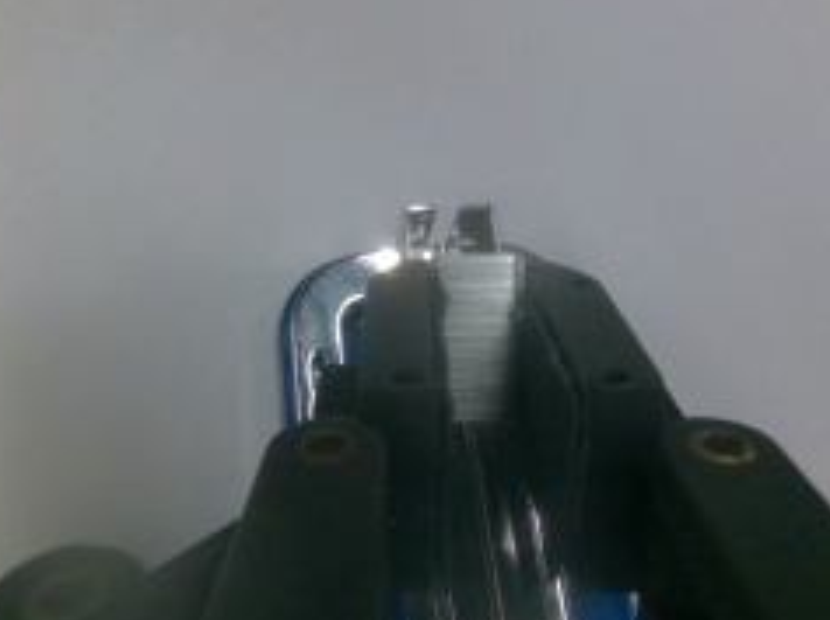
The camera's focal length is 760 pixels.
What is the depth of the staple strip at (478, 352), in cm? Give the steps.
True span ≈ 2.1 cm
Edges: (478, 253), (478, 422)
Span in pixels = 422 - 253 = 169 px
Depth = focal length · true span / span in pixels = 760 · 2.1 / 169 = 9.4 cm
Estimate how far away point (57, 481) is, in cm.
13.8
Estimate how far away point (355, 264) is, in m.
0.144
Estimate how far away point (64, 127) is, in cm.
16.7
